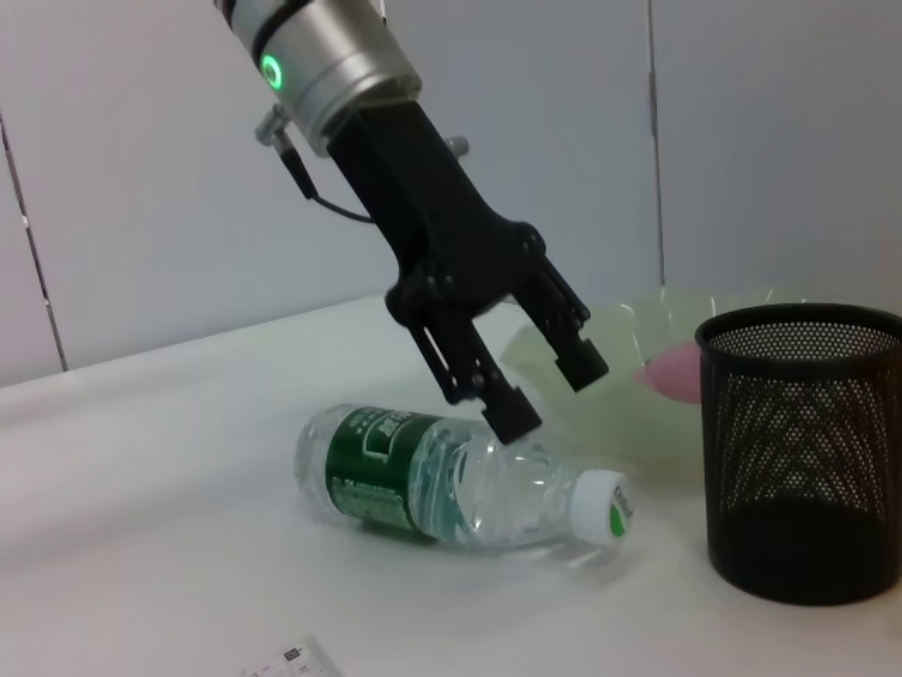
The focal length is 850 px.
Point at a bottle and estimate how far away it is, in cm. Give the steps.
Position in the image: (433, 476)
Edge pixels: (454, 542), (475, 421)
Size in pixels = sqrt((475 - 454)**2 + (542 - 421)**2) = 123 px
Actual size ~ 5.8 cm
Distance from the camera = focal length * actual size / size in pixels = 850 * 5.8 / 123 = 40.1 cm
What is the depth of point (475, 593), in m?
0.38
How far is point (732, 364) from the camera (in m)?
0.33
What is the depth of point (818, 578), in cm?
33.8
